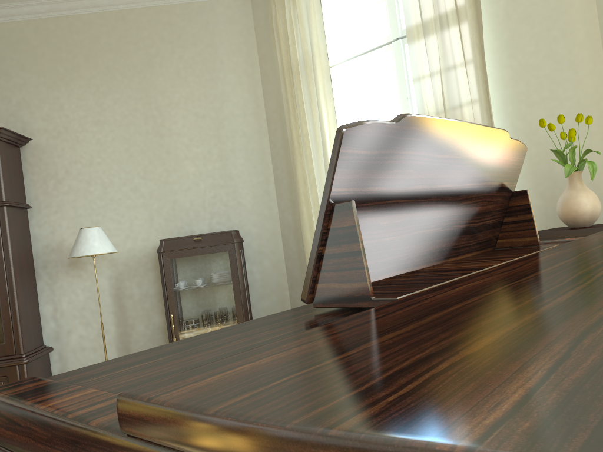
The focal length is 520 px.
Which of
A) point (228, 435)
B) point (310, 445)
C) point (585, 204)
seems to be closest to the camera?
point (310, 445)

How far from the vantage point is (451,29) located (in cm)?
329

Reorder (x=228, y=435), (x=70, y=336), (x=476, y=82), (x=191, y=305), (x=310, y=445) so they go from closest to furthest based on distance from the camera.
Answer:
(x=310, y=445) → (x=228, y=435) → (x=476, y=82) → (x=191, y=305) → (x=70, y=336)

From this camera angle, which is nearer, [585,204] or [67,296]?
[585,204]

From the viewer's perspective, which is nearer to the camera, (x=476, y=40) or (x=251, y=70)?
(x=476, y=40)

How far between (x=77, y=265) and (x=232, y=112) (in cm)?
193

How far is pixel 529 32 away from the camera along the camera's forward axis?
125 inches

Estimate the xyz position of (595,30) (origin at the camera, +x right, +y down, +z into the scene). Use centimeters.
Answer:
(165, -110, 294)

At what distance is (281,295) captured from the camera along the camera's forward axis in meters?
4.70

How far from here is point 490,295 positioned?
0.52 m

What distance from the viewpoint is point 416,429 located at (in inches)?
8.3

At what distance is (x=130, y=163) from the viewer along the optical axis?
4.67 meters

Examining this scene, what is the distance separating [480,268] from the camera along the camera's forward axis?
91cm

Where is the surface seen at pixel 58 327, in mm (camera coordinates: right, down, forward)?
(-2146, 895, 4602)

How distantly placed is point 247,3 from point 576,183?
3323mm

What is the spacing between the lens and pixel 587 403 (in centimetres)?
21

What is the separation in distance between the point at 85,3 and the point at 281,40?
184cm

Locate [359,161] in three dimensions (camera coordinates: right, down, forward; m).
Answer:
(0.08, -0.09, 0.75)

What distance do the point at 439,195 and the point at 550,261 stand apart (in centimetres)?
26

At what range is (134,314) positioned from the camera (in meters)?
4.64

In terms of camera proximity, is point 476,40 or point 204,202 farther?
point 204,202

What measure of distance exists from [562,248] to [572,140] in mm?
2145

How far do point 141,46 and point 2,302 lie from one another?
8.09 ft
